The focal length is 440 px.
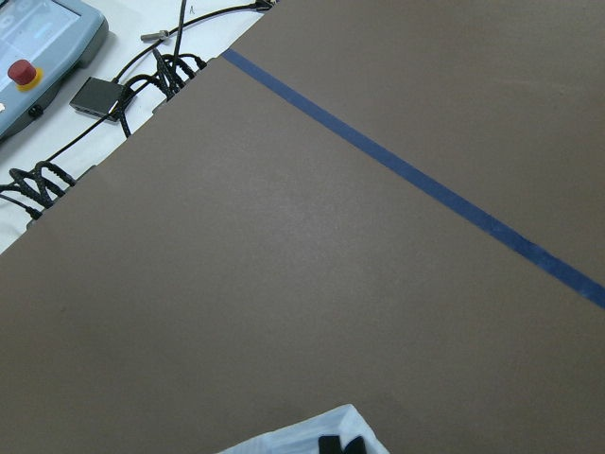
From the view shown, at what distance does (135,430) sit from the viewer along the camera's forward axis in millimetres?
242

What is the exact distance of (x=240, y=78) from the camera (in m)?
0.343

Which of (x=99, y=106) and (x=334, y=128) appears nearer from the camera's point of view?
(x=334, y=128)

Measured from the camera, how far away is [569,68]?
0.277 meters

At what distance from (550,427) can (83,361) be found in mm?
257

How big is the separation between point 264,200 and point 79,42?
410mm

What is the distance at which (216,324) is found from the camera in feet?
0.847

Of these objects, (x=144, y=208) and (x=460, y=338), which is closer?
(x=460, y=338)

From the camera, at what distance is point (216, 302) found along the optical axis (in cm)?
26.5

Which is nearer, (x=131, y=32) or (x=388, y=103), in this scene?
(x=388, y=103)

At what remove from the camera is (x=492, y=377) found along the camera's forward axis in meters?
0.212

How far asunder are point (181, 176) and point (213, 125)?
47 mm

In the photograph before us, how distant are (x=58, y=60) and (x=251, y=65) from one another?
32.6 cm

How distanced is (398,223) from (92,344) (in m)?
0.203

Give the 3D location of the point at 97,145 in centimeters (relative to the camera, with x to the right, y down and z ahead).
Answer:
(-23.2, -9.1, 49.3)

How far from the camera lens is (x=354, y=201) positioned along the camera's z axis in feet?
0.892

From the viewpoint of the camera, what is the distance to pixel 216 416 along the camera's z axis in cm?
23.5

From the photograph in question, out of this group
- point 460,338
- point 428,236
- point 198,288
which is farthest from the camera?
point 198,288

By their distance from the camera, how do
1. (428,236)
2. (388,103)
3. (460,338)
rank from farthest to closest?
(388,103)
(428,236)
(460,338)

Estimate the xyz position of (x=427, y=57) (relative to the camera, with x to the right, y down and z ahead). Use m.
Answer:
(0.087, -0.119, 0.308)

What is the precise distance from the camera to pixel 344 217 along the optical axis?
10.59 inches

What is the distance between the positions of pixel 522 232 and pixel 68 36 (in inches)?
22.40

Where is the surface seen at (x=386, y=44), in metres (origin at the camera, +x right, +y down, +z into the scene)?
(0.061, -0.133, 0.322)
